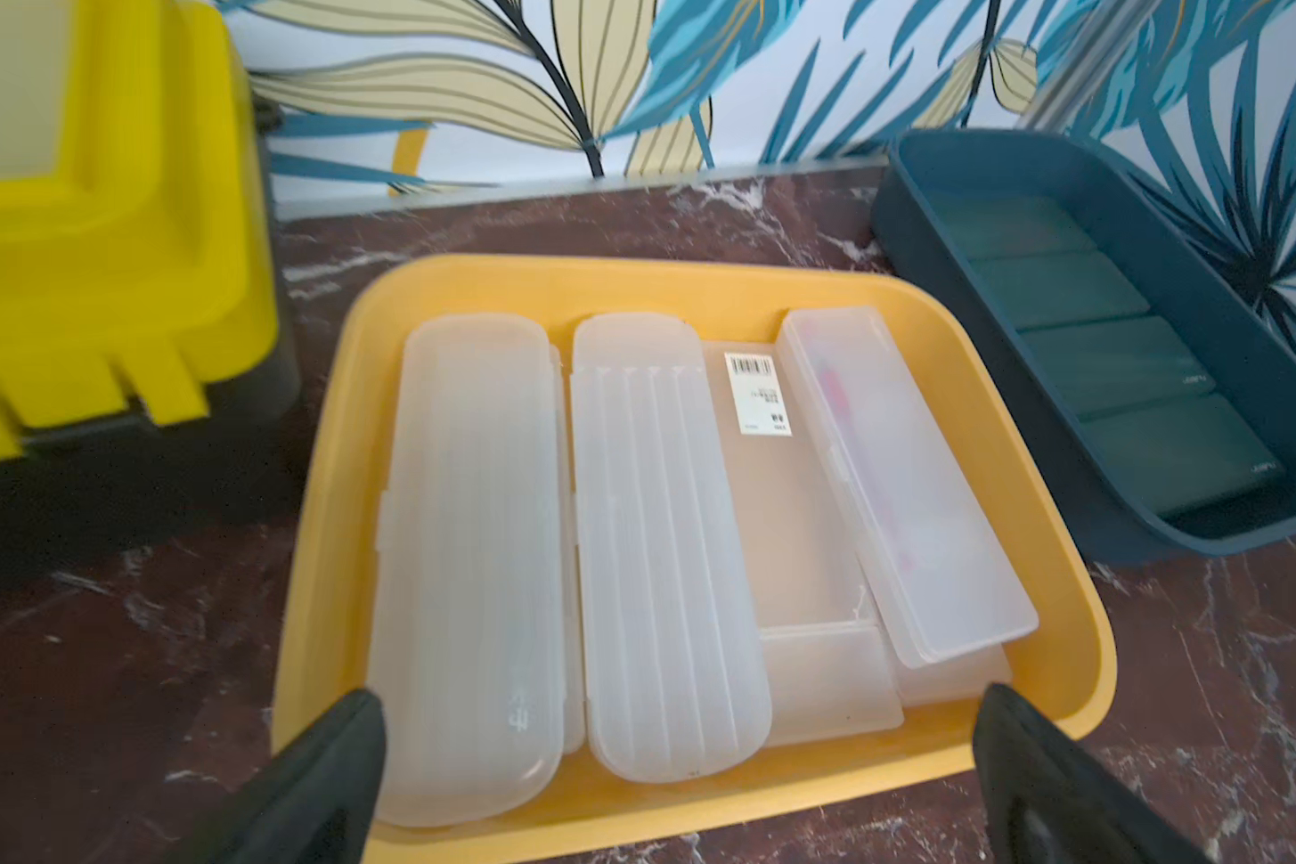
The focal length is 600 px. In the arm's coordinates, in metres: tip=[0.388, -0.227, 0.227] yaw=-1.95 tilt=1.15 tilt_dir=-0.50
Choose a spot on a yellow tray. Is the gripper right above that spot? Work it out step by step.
Yellow tray: pixel (591, 810)
Spot straight below the gripper: (565, 804)
Error right in the image ≈ 0.009 m
Error up in the image ≈ -0.002 m
Image right, in the arm's axes = (cos(yaw), sin(yaw)) = (cos(-1.95), sin(-1.95)) = (-0.370, -0.929)
Image up, in the arm's axes = (-sin(yaw), cos(yaw)) = (0.929, -0.370)
Move = error right * image right + error up * image up = 0.009 * (-0.370, -0.929) + (-0.002) * (0.929, -0.370) = (-0.005, -0.008) m
Goal = tip + move = (0.388, -0.227) + (-0.005, -0.008) = (0.383, -0.235) m
Distance to move = sqrt((-0.005)^2 + (-0.008)^2) = 0.009 m
Lined up (within 0.02 m)? 0.009 < 0.02, so yes
